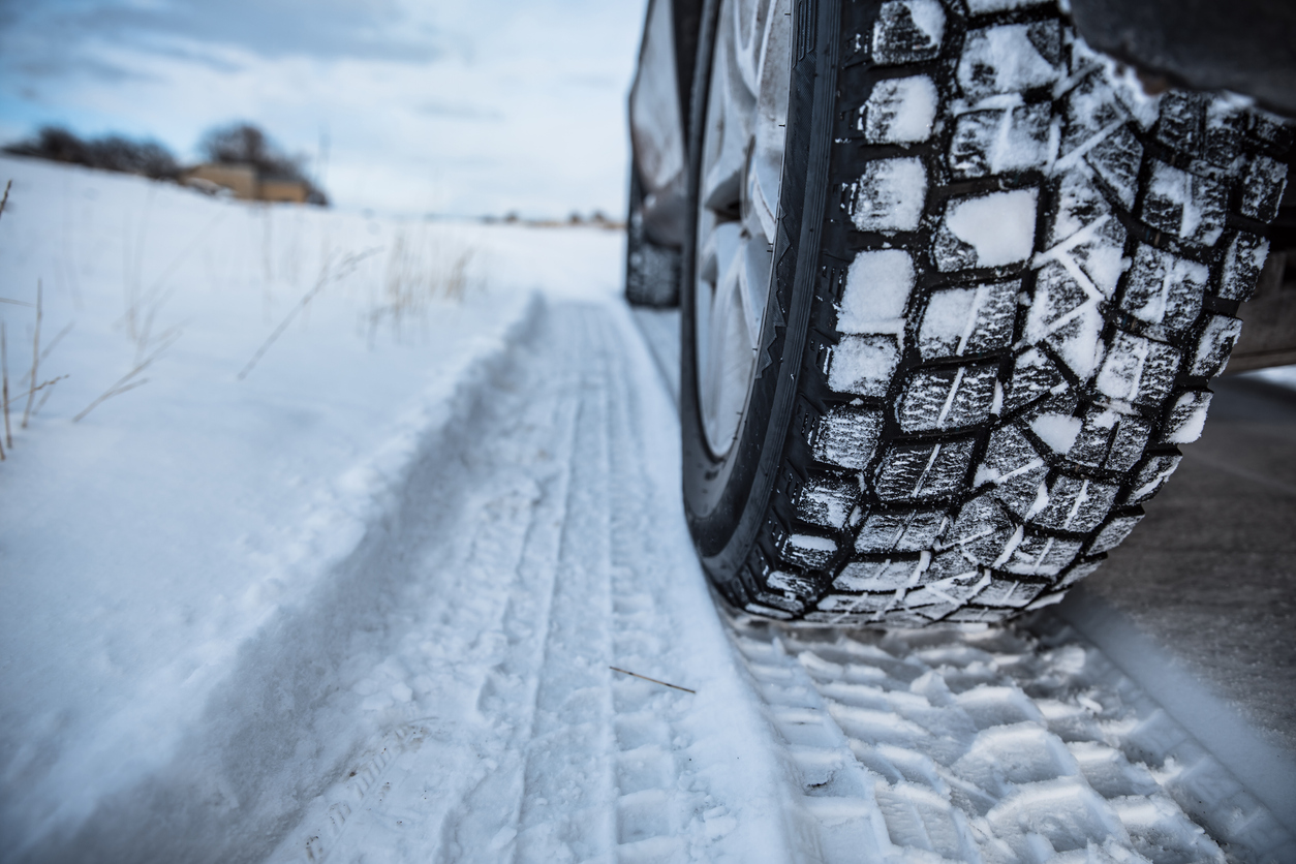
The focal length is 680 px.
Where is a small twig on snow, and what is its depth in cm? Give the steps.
Location: (34, 356)
Opposite edges: (25, 428), (39, 280)
Apparent size = sqrt((39 - 25)^2 + (428 - 280)^2) = 149 px
True size ≈ 20.0 cm
Distance = focal length * true size / apparent size = 680 * 20.0 / 149 = 91.3 cm
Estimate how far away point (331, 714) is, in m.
0.71
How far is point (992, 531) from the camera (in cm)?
69.2
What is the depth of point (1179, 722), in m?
0.73
